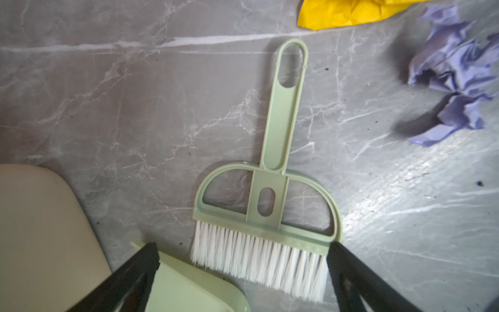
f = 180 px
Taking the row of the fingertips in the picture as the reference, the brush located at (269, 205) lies above it.
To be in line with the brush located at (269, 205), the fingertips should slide 22 mm to the right.
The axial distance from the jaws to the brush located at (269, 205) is 41 mm.
